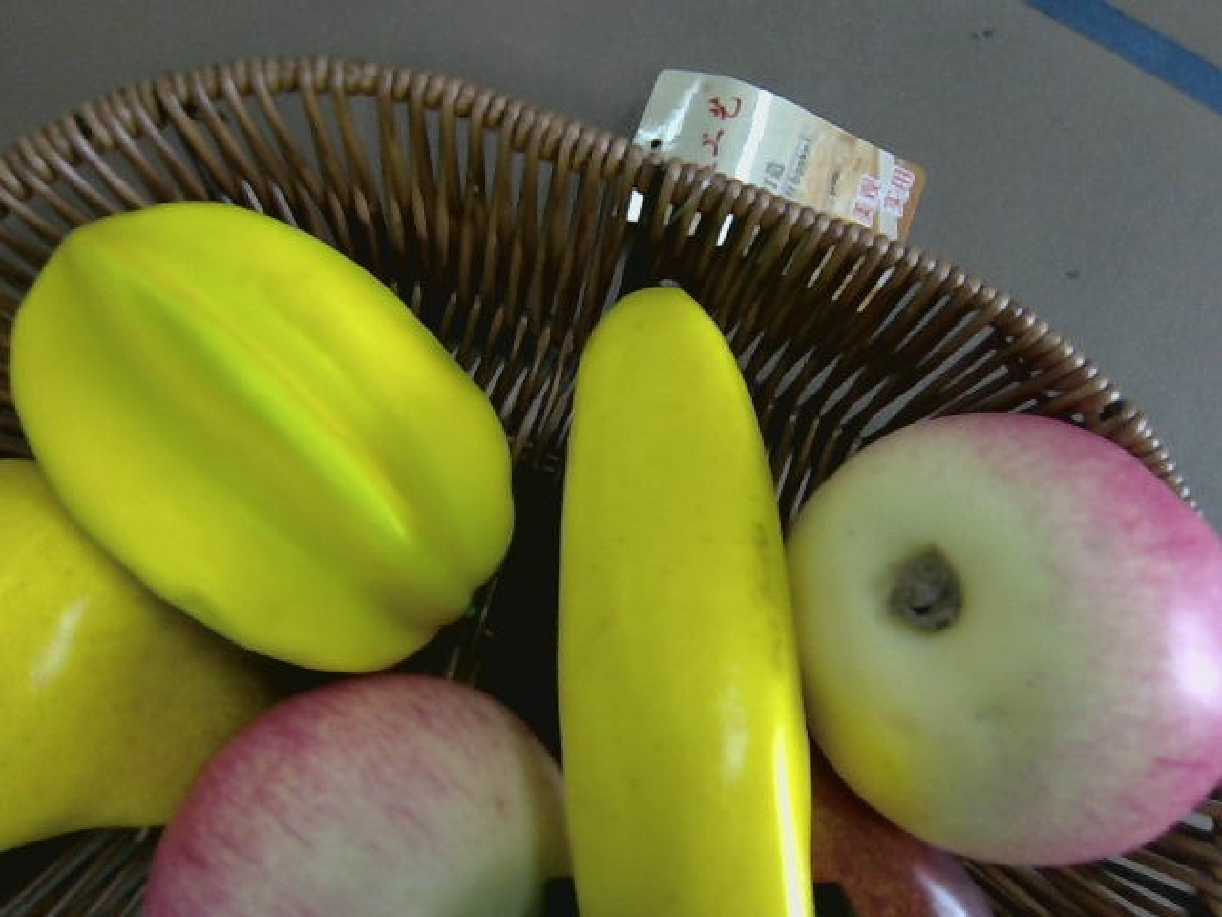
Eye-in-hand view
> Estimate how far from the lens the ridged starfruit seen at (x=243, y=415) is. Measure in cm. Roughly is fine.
14 cm
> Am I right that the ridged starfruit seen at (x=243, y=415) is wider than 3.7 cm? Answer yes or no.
yes
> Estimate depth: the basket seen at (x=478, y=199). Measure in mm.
190 mm
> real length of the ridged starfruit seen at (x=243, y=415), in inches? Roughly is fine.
4 in
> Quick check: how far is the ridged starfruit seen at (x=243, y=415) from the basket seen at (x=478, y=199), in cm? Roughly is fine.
7 cm
